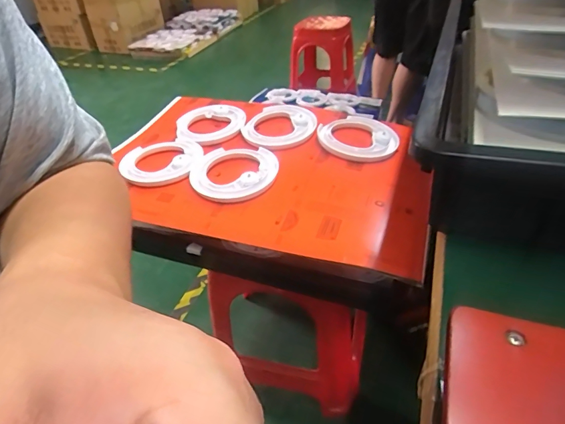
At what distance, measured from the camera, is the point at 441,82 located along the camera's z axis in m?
0.299

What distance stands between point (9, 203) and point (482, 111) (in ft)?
1.065

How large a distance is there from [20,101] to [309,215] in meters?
0.363

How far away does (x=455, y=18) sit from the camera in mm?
433

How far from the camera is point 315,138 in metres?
0.644

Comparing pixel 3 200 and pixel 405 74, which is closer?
pixel 3 200

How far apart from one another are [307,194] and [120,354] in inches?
18.71

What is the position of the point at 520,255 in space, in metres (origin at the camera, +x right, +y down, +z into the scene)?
(0.170, 0.031, 0.270)

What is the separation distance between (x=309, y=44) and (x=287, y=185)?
167.9 cm

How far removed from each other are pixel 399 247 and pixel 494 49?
238 millimetres

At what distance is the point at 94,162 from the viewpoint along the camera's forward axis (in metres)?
0.288

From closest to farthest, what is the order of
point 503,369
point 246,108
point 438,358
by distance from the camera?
point 503,369 < point 438,358 < point 246,108

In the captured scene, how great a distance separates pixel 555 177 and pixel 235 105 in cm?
63.6

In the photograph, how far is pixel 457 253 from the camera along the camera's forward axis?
0.955 ft

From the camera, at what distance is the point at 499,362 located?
0.154 m

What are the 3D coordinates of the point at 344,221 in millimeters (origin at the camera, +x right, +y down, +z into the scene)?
(81, 13, 497)

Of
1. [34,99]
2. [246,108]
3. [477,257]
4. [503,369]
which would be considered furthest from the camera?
[246,108]

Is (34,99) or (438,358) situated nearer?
(438,358)

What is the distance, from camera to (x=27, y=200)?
0.794 feet

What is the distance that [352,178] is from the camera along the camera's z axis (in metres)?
0.562

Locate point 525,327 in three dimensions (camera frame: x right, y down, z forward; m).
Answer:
(0.104, 0.049, 0.162)

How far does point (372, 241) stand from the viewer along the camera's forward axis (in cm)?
47.1

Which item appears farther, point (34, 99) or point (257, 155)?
point (257, 155)
